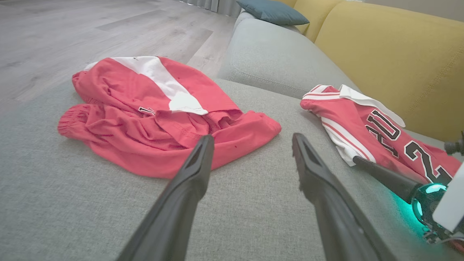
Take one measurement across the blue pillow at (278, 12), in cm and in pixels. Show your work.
Physical span ~ 64.4 cm
Opposite edges: (237, 0), (308, 22)
Apparent span = sqrt((308 - 237)**2 + (22 - 0)**2) = 74 px
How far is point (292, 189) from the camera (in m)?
0.23
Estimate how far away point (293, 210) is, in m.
0.21
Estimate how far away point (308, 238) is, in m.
0.19
